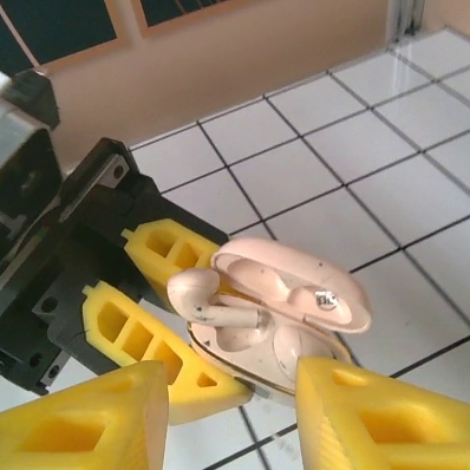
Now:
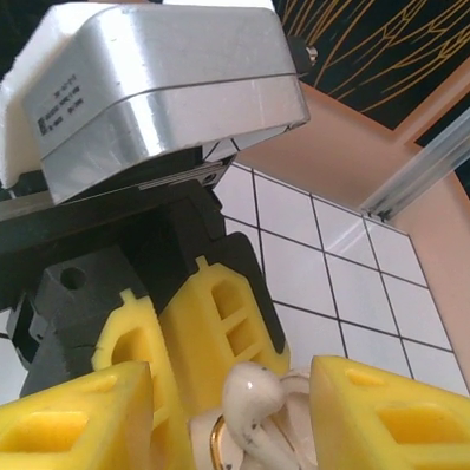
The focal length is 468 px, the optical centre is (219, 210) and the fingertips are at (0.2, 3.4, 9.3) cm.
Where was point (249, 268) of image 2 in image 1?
[169, 210]
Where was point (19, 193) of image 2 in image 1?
out of view
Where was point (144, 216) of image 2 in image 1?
[74, 234]
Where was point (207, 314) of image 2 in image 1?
[151, 261]
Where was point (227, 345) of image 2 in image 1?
[177, 267]
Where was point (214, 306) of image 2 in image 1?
[153, 253]
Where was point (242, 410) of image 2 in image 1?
[182, 305]
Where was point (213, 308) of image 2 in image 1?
[153, 255]
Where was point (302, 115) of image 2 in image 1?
[33, 127]
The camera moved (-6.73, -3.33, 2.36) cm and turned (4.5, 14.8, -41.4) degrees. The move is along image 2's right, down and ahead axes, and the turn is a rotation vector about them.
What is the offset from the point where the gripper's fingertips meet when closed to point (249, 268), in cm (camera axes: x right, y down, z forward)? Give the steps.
In image 1: (169, 210)
Lens distortion: small
With the camera's turn undone = (169, 210) rotated by (-4.5, -14.8, 41.4) degrees = (52, 166)
Shift in x = 52 − 249 = -197 px
Pixels from centre = 52 − 219 = -167 px
Depth = (focal length × move right − pixels from centre × move ahead) / shift = (468 × (-6.73) − (-167) × 2.36) / (-197) = (-3149.64 − (-394.12)) / (-197) = -2755.52 / (-197) = 14.0 cm
Right of the camera = (x − centre x) × depth / focal length = (249 − 219) × 14.0 / 468 = 0.9 cm
Down from the camera = (y − centre y) × depth / focal length = (268 − 210) × 14.0 / 468 = 1.7 cm
From the fingertips = (right, down, depth) − fingertips = (0.9, 1.7, 14.0) − (0.2, 3.4, 9.3) = (0.7, -1.7, 4.7) cm
Is that point where the fingertips would close? no
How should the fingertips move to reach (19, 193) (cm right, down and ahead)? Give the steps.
In image 1: out of view, so can't triangulate
Depth by eye ≈ 11.5 cm
Right of the camera = (x − centre x) × depth / focal length = (19 − 219) × 11.5 / 468 = -4.9 cm
Down from the camera = (y − centre y) × depth / focal length = (193 − 210) × 11.5 / 468 = -0.4 cm
From the fingertips = (right, down, depth) − fingertips = (-4.9, -0.4, 11.5) − (0.2, 3.4, 9.3) = (-5.1, -3.8, 2.2) cm
Is that point where the fingertips would close? no
